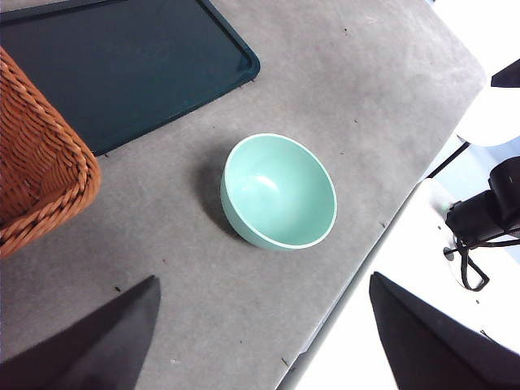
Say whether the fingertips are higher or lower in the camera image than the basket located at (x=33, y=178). The fingertips are lower in the camera image.
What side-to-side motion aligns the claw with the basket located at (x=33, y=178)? 18.0 cm to the left to line up with the basket located at (x=33, y=178).
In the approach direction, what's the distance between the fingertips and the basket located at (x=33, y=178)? 16.6 cm or so.
